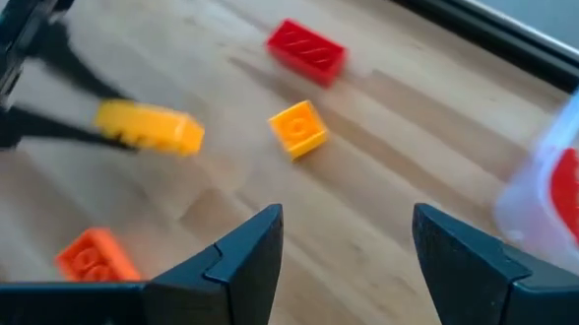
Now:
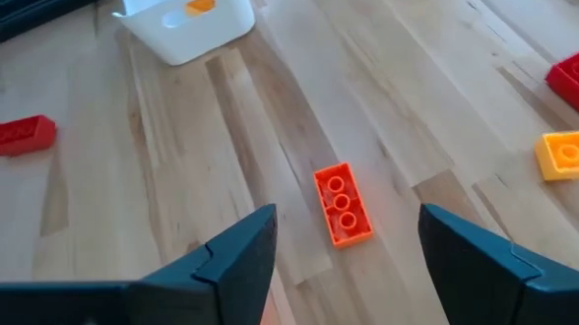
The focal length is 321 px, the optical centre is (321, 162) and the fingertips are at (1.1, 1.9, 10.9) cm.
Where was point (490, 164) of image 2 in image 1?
[246, 164]
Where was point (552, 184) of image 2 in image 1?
[301, 161]
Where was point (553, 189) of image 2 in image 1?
[304, 165]
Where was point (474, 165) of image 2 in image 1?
[232, 172]
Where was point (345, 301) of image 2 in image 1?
out of view
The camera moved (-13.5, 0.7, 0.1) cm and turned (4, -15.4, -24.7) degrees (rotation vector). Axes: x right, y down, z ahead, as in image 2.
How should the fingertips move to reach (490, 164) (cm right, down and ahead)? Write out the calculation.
In image 1: (246, 164)
Lens distortion: small
With the camera's turn undone = (246, 164) rotated by (-4, 15.4, 24.7) degrees = (332, 173)
Disparity in x = 332 - 490 = -158 px
Pixels from centre = 332 - 321 = 11 px
Depth = (focal length × move right - pixels from centre × move ahead) / disparity = (321 × (-13.5) - 11 × 0.1) / (-158) = (-4333.5 - 1.1) / (-158) = -4334.6 / (-158) = 27.4 cm
Right of the camera ≈ 14.6 cm
Down from the camera ≈ 0.2 cm
From the fingertips = (right, down, depth) - fingertips = (14.6, 0.2, 27.4) - (1.1, 1.9, 10.9) = (13.5, -1.7, 16.5) cm
Between the fingers? no
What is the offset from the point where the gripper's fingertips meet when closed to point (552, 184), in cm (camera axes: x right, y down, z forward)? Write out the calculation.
In image 1: (301, 161)
Lens distortion: small
With the camera's turn undone = (301, 161) rotated by (-4, 15.4, 24.7) degrees = (383, 193)
Disparity in x = 383 - 552 = -169 px
Pixels from centre = 383 - 321 = 62 px
Depth = (focal length × move right - pixels from centre × move ahead) / disparity = (321 × (-13.5) - 62 × 0.1) / (-169) = (-4333.5 - 6.2) / (-169) = -4339.7 / (-169) = 25.7 cm
Right of the camera ≈ 18.8 cm
Down from the camera ≈ 1.8 cm
From the fingertips = (right, down, depth) - fingertips = (18.8, 1.8, 25.7) - (1.1, 1.9, 10.9) = (17.7, -0.1, 14.8) cm
Between the fingers? no
